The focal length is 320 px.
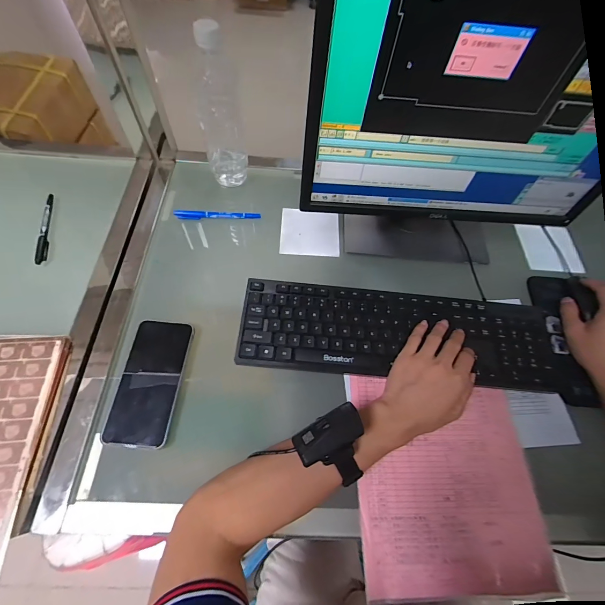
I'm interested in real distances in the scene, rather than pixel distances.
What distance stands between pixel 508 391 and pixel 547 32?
393 millimetres

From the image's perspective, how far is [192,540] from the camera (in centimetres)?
27.0

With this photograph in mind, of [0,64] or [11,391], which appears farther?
[0,64]

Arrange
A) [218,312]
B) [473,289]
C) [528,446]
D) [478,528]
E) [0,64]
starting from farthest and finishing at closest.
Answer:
[0,64], [218,312], [473,289], [528,446], [478,528]

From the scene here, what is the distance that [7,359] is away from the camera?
39.7cm

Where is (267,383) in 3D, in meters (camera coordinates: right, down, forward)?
(-0.053, 0.124, 0.481)

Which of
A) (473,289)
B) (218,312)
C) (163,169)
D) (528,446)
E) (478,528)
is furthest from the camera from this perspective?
(218,312)

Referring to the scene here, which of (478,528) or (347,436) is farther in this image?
(478,528)

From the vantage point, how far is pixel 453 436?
402mm

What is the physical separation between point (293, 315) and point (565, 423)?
0.39 meters

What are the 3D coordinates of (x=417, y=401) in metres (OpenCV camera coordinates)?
(0.134, 0.115, 0.368)

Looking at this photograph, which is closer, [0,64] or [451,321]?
[451,321]

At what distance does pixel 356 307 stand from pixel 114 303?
0.35m

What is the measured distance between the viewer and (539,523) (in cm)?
36.5

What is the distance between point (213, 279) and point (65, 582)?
0.90 m

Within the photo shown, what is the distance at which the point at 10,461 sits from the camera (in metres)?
0.35

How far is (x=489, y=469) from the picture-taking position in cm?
38.4

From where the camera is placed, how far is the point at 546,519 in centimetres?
36.8

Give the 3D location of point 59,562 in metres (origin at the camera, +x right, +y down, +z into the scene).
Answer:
(-0.539, 0.578, 0.702)

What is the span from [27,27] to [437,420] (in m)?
2.94

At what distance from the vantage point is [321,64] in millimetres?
300

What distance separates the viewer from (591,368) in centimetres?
48.2

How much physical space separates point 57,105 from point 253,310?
1207mm
